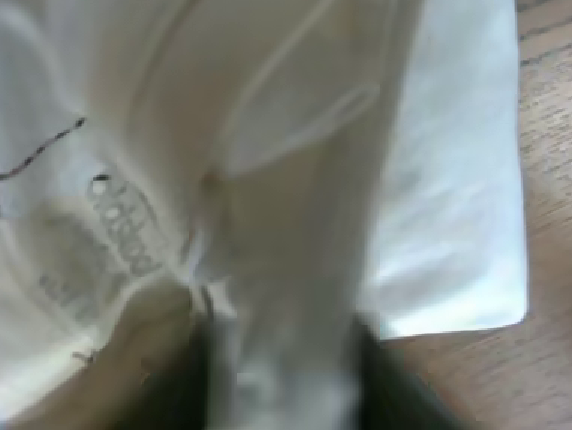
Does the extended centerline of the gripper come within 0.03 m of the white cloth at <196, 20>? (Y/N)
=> N
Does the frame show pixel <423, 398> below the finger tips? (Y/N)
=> Y.
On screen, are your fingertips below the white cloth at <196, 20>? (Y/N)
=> Y.
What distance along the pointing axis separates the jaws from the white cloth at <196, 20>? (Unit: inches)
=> Roughly 3.0 in ahead of the tips.
